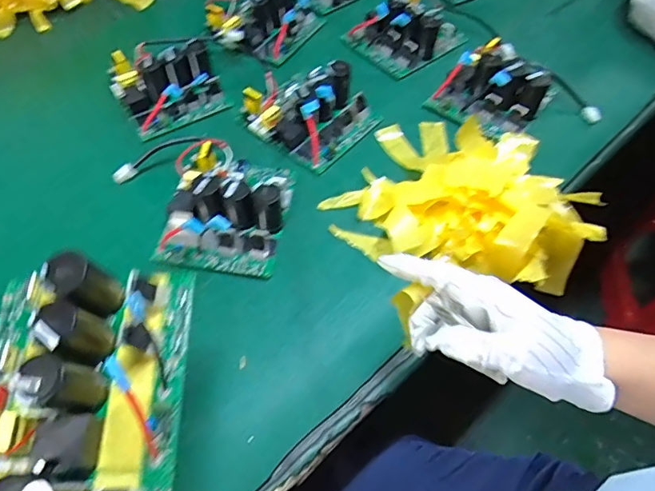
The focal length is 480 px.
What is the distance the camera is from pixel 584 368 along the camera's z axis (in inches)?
12.84

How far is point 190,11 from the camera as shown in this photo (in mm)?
765

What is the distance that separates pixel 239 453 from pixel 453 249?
10.58 inches

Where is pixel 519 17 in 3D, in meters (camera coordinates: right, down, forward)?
(0.310, -0.369, 0.784)

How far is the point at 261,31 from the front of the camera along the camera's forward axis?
662 millimetres

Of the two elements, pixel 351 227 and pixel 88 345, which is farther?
pixel 351 227

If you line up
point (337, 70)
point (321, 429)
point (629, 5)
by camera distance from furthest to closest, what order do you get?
point (629, 5) > point (337, 70) > point (321, 429)

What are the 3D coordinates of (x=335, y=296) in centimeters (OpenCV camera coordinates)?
(0.7, 4.8, 46.4)

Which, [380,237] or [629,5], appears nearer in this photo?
[380,237]

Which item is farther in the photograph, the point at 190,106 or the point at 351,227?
the point at 190,106

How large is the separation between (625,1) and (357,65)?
15.30 inches

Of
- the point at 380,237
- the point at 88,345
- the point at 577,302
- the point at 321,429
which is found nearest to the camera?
the point at 88,345

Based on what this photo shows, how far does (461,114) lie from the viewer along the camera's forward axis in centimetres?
60.0

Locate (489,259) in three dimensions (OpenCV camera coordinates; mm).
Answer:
(153, 13, 464)

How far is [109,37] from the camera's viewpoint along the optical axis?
721mm

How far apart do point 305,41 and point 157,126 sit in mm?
249

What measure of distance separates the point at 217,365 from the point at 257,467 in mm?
90

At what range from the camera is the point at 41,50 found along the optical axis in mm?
709

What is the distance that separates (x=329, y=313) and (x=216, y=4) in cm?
48.1

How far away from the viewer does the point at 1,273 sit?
0.732 metres

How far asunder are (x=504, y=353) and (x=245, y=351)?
0.727 ft

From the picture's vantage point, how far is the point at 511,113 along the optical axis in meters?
0.571

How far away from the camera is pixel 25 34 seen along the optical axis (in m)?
0.696
